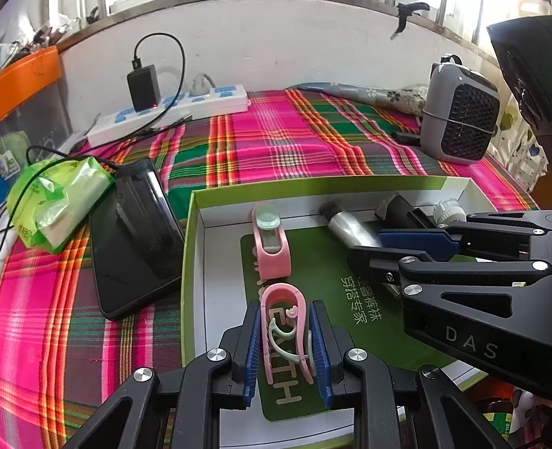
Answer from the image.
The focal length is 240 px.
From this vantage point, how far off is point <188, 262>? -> It's 116 millimetres away.
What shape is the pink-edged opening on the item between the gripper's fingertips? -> It is a long, narrow loop with a rounded top.
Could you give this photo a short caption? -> Robot gripper reaching into a box of small items
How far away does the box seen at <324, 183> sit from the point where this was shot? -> Maybe 160 millimetres.
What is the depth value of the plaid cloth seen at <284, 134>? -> Roughly 276 millimetres.
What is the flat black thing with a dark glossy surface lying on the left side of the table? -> It looks like a smartphone
